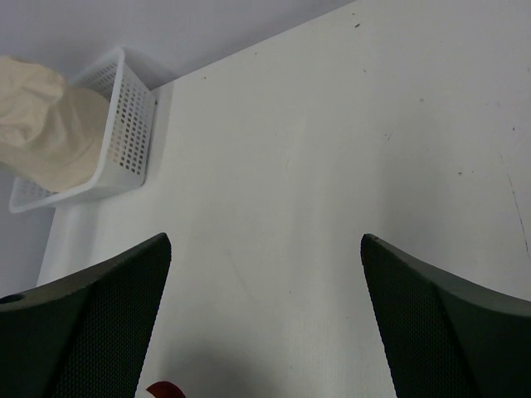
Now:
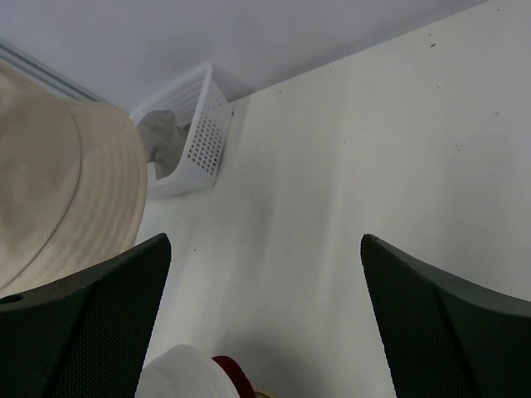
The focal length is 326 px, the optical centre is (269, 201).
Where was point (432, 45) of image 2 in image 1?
[357, 25]
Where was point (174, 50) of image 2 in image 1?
[76, 33]
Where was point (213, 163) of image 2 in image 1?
[139, 161]
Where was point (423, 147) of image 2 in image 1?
[355, 136]
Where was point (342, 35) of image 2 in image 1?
[264, 14]
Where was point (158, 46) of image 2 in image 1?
[54, 28]
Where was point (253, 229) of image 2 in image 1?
[189, 231]
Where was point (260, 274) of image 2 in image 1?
[201, 280]
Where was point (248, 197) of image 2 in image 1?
[181, 197]
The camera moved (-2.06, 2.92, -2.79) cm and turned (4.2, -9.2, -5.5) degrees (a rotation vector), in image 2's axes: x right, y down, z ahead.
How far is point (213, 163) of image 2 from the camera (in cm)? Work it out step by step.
Same point in image 1: (139, 161)
Lens distortion: small
Without the rotation = (139, 161) rotated by (-4.2, 9.2, 5.5) degrees = (200, 177)
Disparity in y = 177 - 163 = 14 px
Pixels from centre = 177 - 201 = -24 px
Depth = (focal length * move down - pixels from centre * move ahead) / disparity = (326 * 2.92 - (-24) * (-2.79)) / 14 = (951.92 - 66.96) / 14 = 884.96 / 14 = 63.2 cm
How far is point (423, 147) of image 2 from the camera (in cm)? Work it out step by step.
Same point in image 1: (355, 136)
Lens distortion: small
Without the rotation = (355, 136) rotated by (-4.2, 9.2, 5.5) degrees = (418, 169)
Disparity in y = 169 - 147 = 22 px
Pixels from centre = 169 - 201 = -32 px
Depth = (focal length * move down - pixels from centre * move ahead) / disparity = (326 * 2.92 - (-32) * (-2.79)) / 22 = (951.92 - 89.28) / 22 = 862.64 / 22 = 39.2 cm
